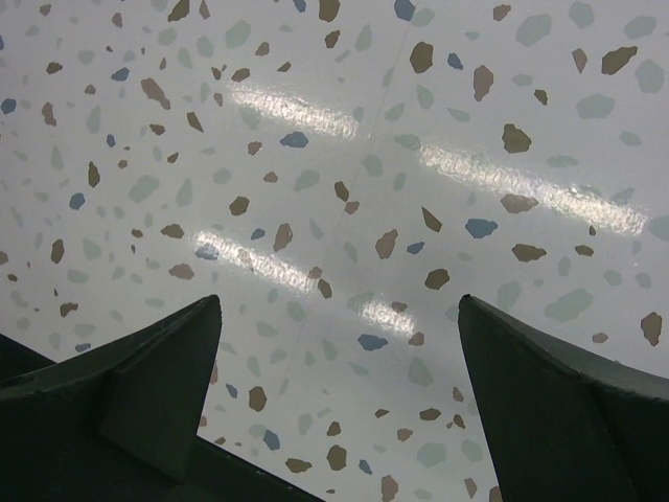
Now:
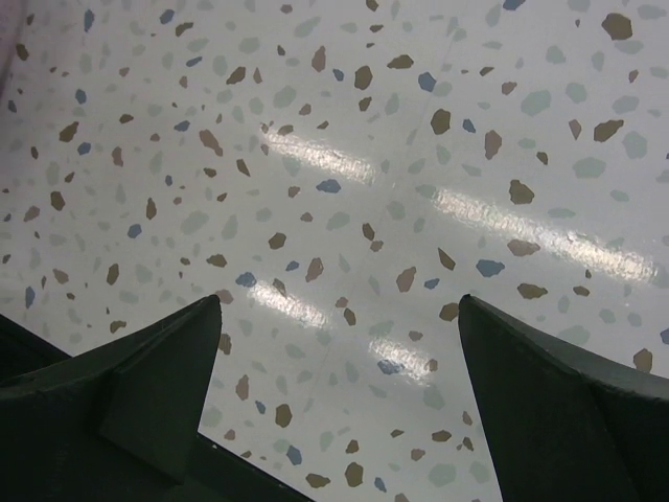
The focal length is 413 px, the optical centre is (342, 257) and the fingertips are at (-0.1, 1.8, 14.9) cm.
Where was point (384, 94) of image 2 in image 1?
[354, 26]
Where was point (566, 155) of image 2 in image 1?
[568, 92]
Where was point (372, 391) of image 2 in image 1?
[353, 369]
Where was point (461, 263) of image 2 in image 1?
[448, 223]
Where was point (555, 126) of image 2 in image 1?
[556, 57]
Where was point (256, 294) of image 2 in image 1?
[219, 267]
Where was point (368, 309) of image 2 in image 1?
[345, 279]
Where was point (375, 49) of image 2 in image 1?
out of view
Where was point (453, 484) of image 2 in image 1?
[443, 464]
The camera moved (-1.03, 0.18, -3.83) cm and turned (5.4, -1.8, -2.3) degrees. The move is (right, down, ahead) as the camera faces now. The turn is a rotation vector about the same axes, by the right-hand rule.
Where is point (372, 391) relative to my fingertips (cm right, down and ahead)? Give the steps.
Same point in image 1: (353, 369)
Lens distortion: small
Corrected for the turn = (353, 369) rotated by (-5.4, 1.8, 2.3) degrees = (361, 413)
Disparity in y = 413 - 391 = 22 px
Pixels from centre = 413 - 257 = 156 px
Depth = (focal length · move down - pixels from centre · move ahead) / disparity = (413 · 0.18 - 156 · (-3.83)) / 22 = (74.34 - (-597.48)) / 22 = 671.82 / 22 = 30.5 cm
Right of the camera = (x - centre x) · depth / focal length = (372 - 342) · 30.5 / 413 = 2.2 cm
Down from the camera = (y - centre y) · depth / focal length = (391 - 257) · 30.5 / 413 = 9.9 cm
From the fingertips = (right, down, depth) - fingertips = (2.2, 9.9, 30.5) - (-0.1, 1.8, 14.9) = (2.3, 8.1, 15.6) cm
Would the fingertips close on that exact spot? no
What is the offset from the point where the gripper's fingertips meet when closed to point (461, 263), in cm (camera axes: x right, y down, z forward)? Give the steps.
Same point in image 1: (448, 223)
Lens distortion: small
Corrected for the turn = (448, 223) rotated by (-5.4, 1.8, 2.3) degrees = (462, 266)
Disparity in y = 266 - 263 = 3 px, too small to triangulate
Depth ≈ 29.7 cm
Right of the camera = (x - centre x) · depth / focal length = (461 - 342) · 29.7 / 413 = 8.6 cm
Down from the camera = (y - centre y) · depth / focal length = (263 - 257) · 29.7 / 413 = 0.4 cm
From the fingertips = (right, down, depth) - fingertips = (8.6, 0.4, 29.7) - (-0.1, 1.8, 14.9) = (8.7, -1.4, 14.8) cm
Would the fingertips close on that exact spot? no
